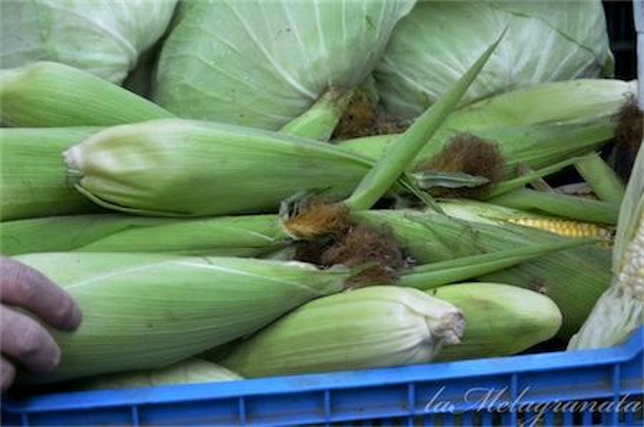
width (the green corn husk at (168, 305)) - 65 millimetres
the green corn husk at (168, 305) depth value - 1018 millimetres
